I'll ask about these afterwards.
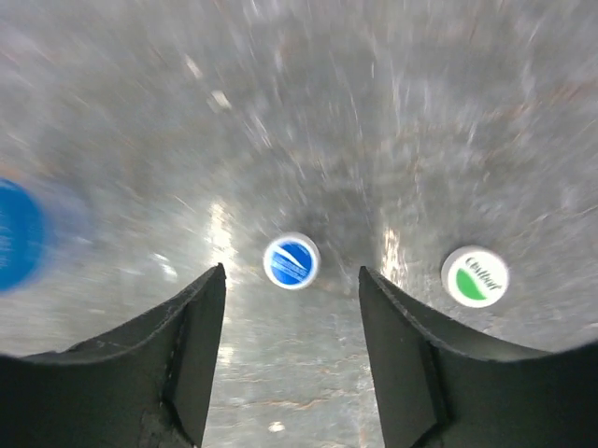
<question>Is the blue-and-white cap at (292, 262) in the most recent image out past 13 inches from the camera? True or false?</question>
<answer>False.</answer>
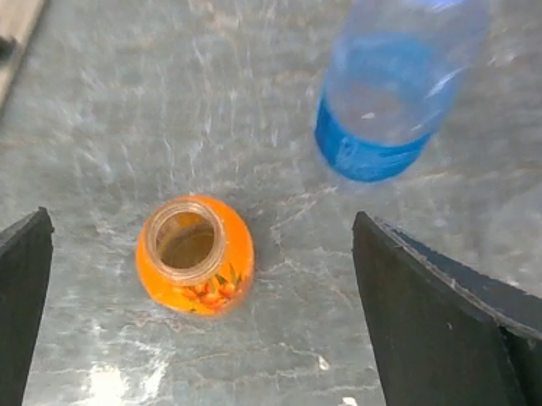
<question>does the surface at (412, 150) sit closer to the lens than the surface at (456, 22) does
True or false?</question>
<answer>False.</answer>
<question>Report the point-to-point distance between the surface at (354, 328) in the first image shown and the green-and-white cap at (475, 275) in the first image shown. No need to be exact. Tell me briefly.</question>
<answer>Close to 3 inches.</answer>
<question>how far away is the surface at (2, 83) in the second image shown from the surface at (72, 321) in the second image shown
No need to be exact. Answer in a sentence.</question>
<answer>They're about 7 inches apart.</answer>
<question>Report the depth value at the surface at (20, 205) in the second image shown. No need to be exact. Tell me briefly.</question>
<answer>15 inches, roughly.</answer>
